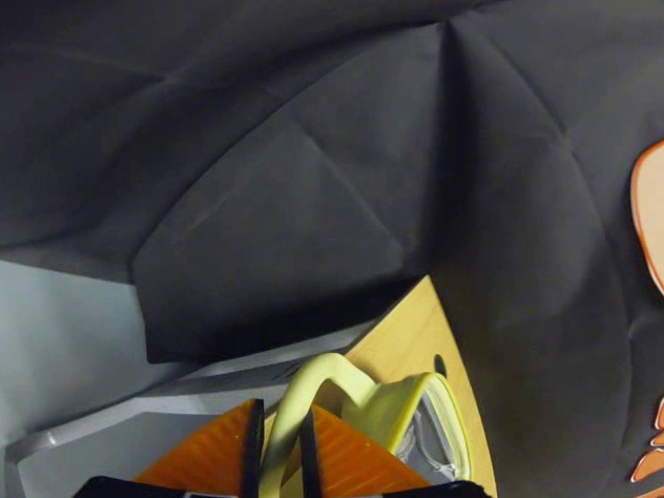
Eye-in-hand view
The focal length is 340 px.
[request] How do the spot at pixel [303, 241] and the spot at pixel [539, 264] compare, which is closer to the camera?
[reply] the spot at pixel [539, 264]
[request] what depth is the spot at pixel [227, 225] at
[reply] 62.4 cm
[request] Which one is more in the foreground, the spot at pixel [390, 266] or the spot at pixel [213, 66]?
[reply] the spot at pixel [213, 66]
